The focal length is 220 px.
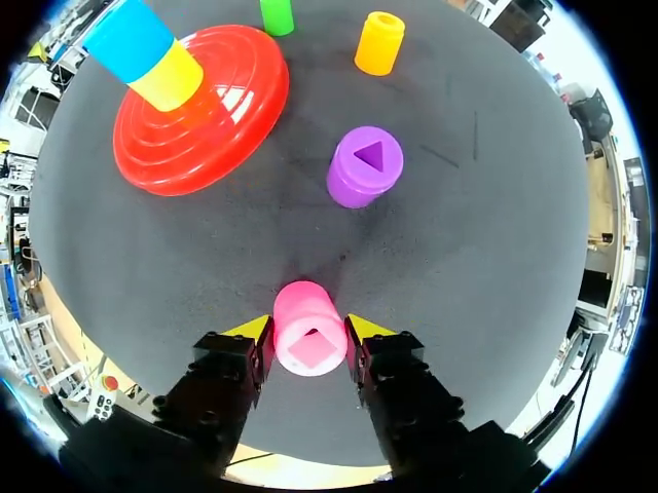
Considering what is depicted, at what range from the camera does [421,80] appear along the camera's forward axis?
0.441 feet

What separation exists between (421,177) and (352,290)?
3.67 inches

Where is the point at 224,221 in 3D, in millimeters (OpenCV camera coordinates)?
(-63, -13, 141)

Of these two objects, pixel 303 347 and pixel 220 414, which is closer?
pixel 220 414

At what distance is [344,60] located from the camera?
0.442ft

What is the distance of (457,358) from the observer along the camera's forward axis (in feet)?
0.464

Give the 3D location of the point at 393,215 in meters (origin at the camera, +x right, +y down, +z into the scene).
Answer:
(0.051, -0.017, 0.139)

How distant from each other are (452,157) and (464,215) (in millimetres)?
46

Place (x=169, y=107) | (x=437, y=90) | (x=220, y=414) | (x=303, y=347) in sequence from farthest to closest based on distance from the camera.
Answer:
(x=437, y=90)
(x=169, y=107)
(x=303, y=347)
(x=220, y=414)

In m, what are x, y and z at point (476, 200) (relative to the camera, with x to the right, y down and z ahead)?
(0.127, -0.031, 0.137)

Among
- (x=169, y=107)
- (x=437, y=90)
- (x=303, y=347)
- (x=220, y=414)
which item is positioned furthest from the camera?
(x=437, y=90)

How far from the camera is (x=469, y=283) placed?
0.139 meters

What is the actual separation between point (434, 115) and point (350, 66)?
80 mm

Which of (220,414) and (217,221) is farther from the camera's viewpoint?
(217,221)

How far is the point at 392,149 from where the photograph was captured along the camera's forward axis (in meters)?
0.086

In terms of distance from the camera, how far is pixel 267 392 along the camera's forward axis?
0.146m

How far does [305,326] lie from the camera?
8.1 centimetres

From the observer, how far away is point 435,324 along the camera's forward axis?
14.1cm

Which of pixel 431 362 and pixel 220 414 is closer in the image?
pixel 220 414

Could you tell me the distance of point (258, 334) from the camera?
0.286ft

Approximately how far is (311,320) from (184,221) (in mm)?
122

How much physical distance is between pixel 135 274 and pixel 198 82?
6.71 inches

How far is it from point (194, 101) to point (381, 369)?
19.1cm
